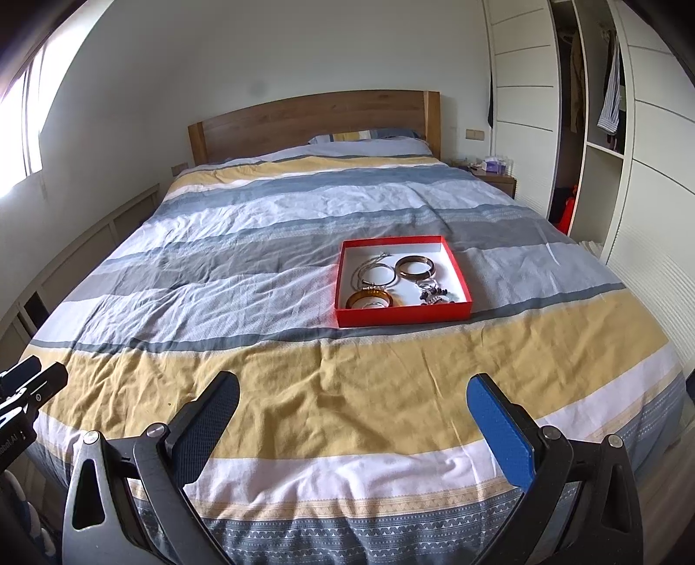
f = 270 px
The z-distance from the camera to point (319, 303) is 0.44 m.
Comparing point (395, 281) with point (484, 199), the object at greater depth is point (484, 199).
Of point (167, 210) and point (277, 102), the camera is closer to point (167, 210).
